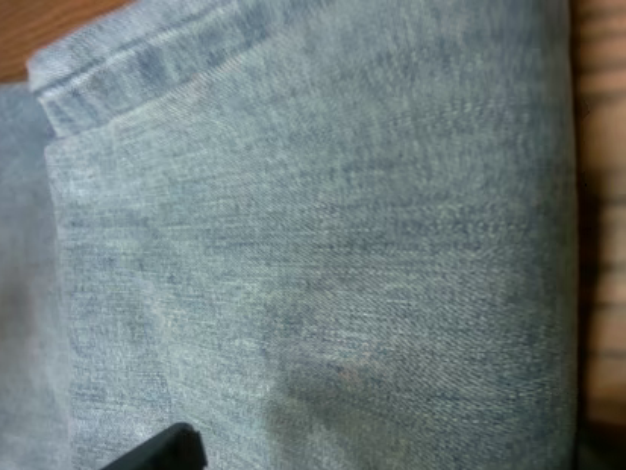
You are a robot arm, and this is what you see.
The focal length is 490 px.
Q: Would you say the end effector should go up or down, in its camera view, to point directly at the light blue jeans at (287,222)?
1: down
2: up
A: 2
Q: In image terms, is the light blue jeans at (287,222) left of the end effector?
1: No
2: Yes
A: 2
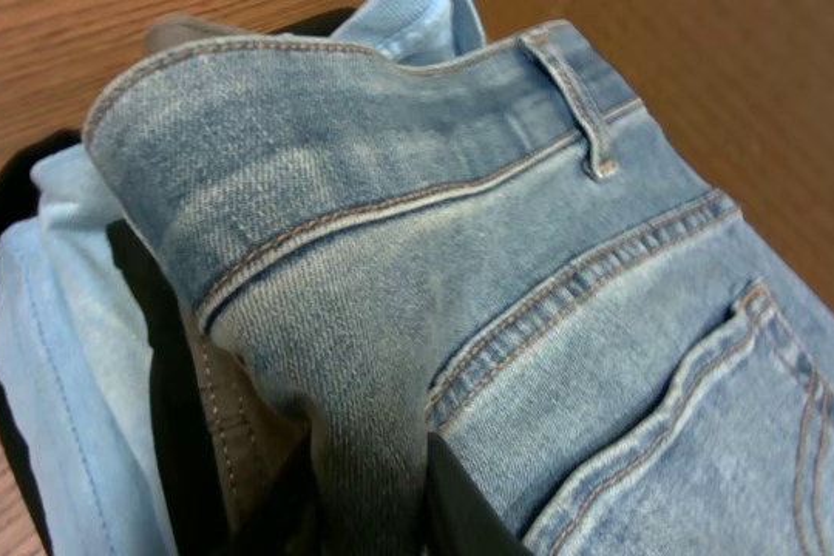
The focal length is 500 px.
Q: Would you say the end effector should go up or down, in its camera view, to point directly at the stitched pocket?
1: down
2: up
A: 1
Q: In image terms, is the light blue jeans at (638,399) left of the end effector?
1: Yes
2: No
A: 2
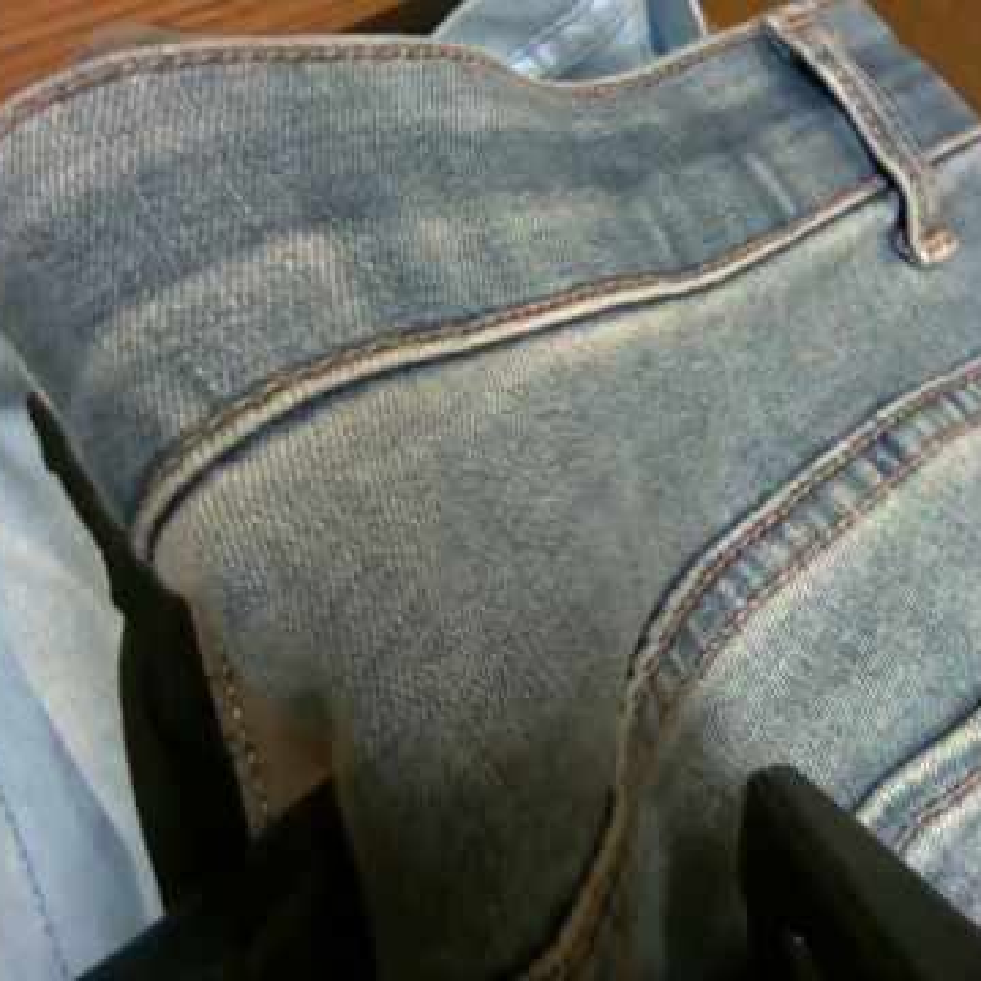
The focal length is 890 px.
Q: Would you say the end effector should go up or down, in its camera view, to point directly at the light blue jeans at (660,459)?
1: up
2: down
A: 1
Q: In image terms, is the light blue jeans at (660,459) left of the end effector?
1: No
2: Yes
A: 1
